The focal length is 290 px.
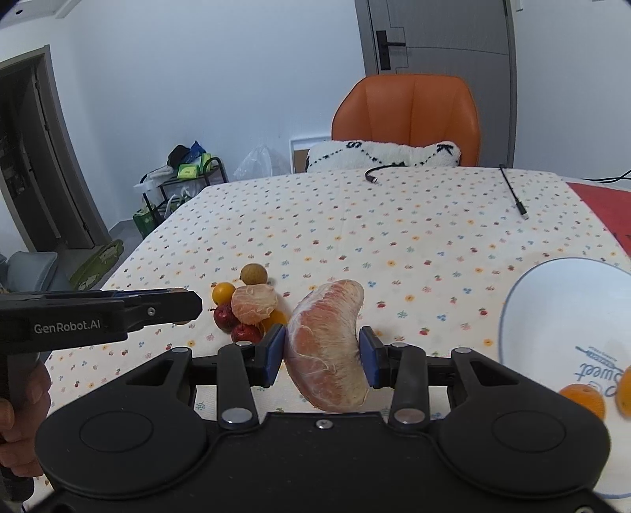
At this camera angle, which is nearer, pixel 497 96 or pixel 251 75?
pixel 497 96

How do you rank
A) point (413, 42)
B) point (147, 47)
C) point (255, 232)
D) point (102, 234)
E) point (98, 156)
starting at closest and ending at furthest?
point (255, 232) → point (413, 42) → point (147, 47) → point (98, 156) → point (102, 234)

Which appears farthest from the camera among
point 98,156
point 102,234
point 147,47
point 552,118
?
point 102,234

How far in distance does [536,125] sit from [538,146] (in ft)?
0.372

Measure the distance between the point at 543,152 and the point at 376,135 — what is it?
94.7 cm

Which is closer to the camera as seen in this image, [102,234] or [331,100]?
[331,100]

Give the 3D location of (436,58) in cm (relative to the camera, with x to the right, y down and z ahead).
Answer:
(60.9, -109.6, 123.6)

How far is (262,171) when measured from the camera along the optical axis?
157.4cm

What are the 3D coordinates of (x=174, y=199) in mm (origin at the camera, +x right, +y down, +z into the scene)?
(-1000, -409, 1747)

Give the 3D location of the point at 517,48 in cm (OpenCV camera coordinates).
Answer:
(106.9, -117.5, 103.3)

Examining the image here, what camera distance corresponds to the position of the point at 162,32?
4.206 feet

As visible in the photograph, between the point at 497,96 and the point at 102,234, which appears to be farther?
the point at 102,234

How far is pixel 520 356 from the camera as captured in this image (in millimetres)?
162

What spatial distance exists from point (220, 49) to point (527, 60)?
5.746ft

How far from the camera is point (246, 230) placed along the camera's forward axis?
391 millimetres

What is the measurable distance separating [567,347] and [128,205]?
9.486ft

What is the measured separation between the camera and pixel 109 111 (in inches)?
65.07

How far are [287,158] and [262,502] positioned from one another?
182.9 centimetres

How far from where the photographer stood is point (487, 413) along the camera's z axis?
52 mm

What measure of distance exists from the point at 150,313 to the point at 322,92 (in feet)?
5.516

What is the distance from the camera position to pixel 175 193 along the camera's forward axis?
5.990 ft

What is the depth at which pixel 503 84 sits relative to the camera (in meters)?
1.221

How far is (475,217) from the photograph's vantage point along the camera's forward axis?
1.089ft
